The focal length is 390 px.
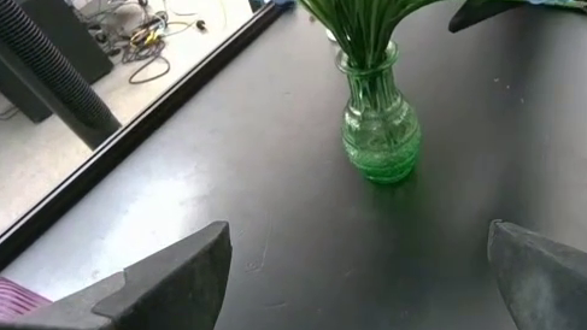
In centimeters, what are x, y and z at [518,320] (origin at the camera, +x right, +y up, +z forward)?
(5.4, -3.7, 8.8)

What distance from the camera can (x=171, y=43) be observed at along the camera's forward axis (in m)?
2.695

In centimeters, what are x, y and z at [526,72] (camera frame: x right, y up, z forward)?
(25.9, 10.3, 41.3)

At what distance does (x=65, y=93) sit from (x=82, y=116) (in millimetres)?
96

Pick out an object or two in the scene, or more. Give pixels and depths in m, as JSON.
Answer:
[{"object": "green vase", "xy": [381, 131], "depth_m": 0.323}]

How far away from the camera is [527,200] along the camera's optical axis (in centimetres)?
31.5

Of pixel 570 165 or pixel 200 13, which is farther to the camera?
pixel 200 13

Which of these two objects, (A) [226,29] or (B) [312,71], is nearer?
(B) [312,71]

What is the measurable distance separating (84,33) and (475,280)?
279.1cm

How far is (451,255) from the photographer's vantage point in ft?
1.003

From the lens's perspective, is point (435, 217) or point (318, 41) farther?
point (318, 41)

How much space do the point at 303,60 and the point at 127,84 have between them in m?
2.235

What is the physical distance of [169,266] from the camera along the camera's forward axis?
7.8cm

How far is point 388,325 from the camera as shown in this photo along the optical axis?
287 mm

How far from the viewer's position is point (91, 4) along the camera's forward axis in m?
3.294

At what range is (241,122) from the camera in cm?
51.3

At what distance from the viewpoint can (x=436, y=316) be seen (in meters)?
0.279

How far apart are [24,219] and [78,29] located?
2.399 m
